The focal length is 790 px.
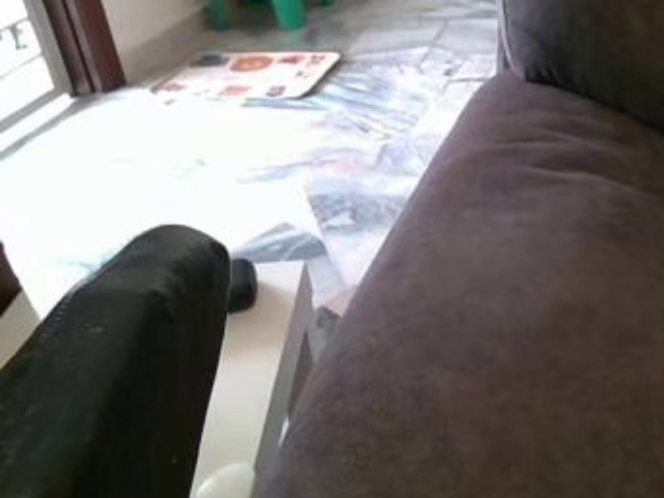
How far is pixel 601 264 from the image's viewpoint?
1.484 feet

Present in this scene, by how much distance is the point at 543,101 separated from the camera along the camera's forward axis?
0.65m

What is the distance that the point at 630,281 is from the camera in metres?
0.44

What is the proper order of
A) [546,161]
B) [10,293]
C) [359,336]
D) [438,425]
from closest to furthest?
[438,425]
[359,336]
[546,161]
[10,293]

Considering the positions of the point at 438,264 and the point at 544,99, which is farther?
the point at 544,99

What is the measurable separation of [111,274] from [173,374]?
0.043 feet

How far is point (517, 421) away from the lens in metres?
0.35

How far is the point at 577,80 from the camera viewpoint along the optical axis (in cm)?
65.4

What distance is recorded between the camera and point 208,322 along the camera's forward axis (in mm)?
97

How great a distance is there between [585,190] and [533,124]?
0.11m

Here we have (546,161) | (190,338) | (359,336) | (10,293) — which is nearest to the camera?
(190,338)

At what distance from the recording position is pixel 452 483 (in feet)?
1.06

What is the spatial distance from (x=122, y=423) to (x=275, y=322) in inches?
29.93

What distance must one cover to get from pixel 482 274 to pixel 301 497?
16.9 cm

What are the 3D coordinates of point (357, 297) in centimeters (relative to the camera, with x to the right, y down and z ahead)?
(1.6, 2.9, 48.6)

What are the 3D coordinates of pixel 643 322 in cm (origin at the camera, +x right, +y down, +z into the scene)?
(17.0, 4.0, 41.5)

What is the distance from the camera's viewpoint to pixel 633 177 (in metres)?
0.56

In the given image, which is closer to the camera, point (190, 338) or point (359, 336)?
point (190, 338)

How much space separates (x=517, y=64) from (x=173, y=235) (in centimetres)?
65.7

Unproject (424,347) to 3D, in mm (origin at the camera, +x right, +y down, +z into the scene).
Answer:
(47, 50, 398)

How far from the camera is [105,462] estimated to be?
64 mm

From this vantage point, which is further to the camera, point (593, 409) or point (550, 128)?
point (550, 128)

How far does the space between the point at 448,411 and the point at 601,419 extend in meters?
0.07
